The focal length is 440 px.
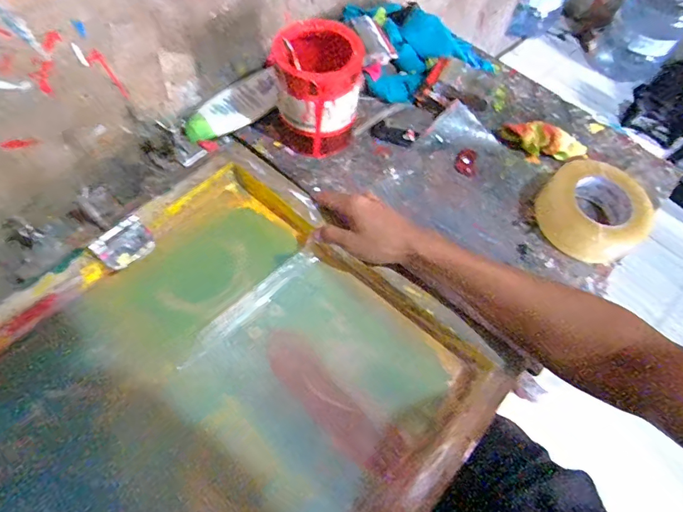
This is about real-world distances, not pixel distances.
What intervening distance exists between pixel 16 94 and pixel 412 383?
521 mm

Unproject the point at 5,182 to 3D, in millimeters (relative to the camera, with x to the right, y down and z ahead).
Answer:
(-392, -85, 513)

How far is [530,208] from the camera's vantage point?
0.60 m

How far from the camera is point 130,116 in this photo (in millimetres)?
579

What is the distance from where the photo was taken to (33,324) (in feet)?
1.56

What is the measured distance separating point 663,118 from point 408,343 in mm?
1502

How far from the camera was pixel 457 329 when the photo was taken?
47.8 cm

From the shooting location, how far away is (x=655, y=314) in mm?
1228

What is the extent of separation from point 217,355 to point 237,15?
0.45 m

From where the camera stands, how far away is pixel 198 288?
0.53 m

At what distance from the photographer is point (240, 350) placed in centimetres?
48.7

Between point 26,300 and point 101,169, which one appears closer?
point 26,300

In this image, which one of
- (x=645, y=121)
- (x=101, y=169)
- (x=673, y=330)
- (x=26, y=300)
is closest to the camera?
(x=26, y=300)

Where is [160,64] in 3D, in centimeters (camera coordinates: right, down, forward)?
(-23.1, -24.5, 56.2)

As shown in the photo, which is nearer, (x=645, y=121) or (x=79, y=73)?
(x=79, y=73)

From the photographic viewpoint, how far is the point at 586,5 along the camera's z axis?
1751 mm

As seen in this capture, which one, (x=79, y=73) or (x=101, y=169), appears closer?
(x=79, y=73)

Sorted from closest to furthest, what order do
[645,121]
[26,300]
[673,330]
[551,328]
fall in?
[551,328] < [26,300] < [673,330] < [645,121]

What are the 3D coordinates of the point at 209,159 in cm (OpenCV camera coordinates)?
(-17.5, -12.8, 58.4)

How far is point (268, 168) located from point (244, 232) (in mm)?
93

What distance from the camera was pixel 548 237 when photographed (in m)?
0.58

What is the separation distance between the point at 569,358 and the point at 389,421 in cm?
19.1

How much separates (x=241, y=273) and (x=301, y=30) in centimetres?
31.5
